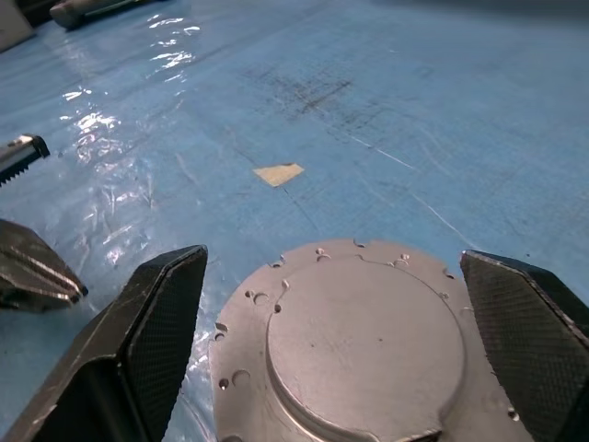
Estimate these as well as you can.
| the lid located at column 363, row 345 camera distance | 90 mm |
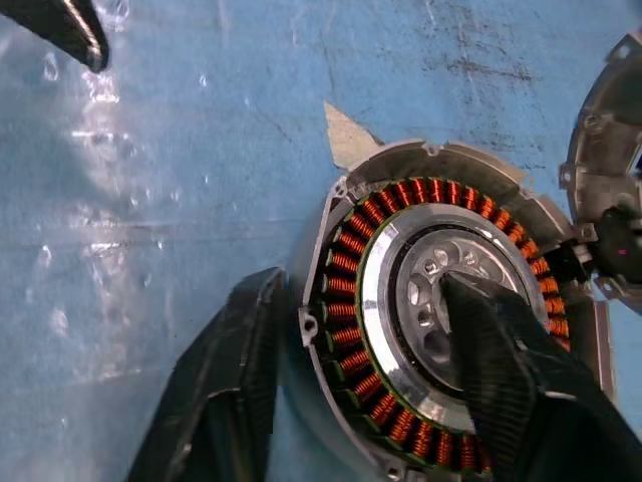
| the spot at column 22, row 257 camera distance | 89 mm |
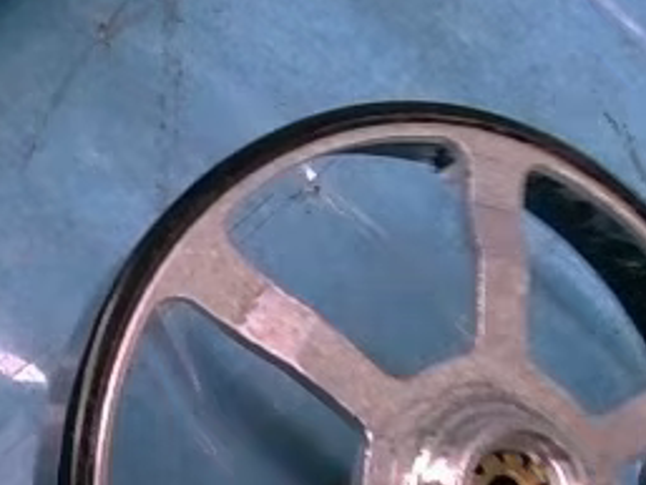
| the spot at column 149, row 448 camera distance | 114 mm |
